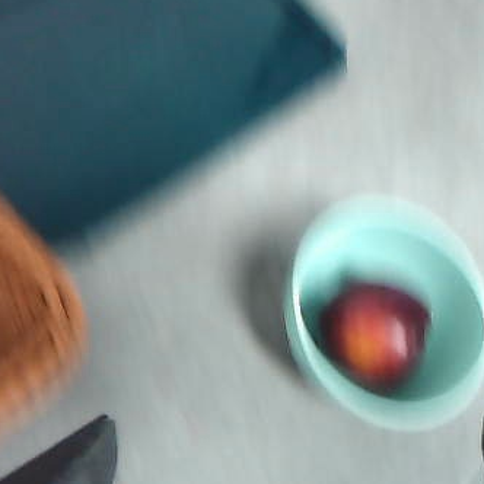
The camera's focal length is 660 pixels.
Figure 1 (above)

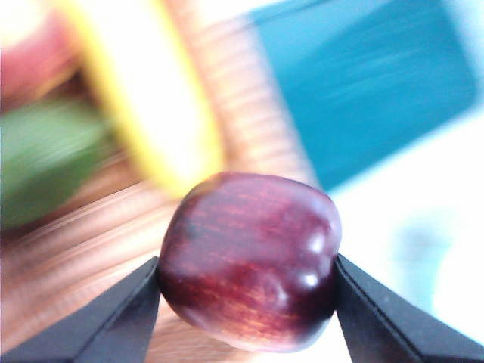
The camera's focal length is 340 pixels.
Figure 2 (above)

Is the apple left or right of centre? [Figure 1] right
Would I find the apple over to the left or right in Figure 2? left
